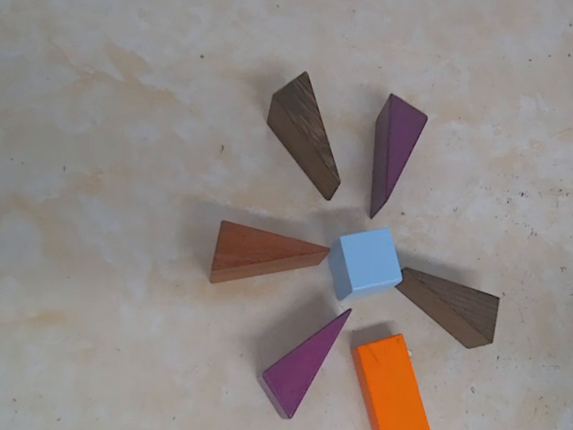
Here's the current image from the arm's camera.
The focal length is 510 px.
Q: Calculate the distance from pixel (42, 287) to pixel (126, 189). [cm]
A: Approximately 6.6cm.
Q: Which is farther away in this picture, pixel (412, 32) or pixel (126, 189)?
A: Pixel (412, 32).
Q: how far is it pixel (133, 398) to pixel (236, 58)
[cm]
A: Approximately 19.6cm.
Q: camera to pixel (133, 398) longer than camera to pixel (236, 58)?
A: Nope.
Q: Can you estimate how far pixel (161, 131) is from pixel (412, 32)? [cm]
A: Approximately 17.8cm.
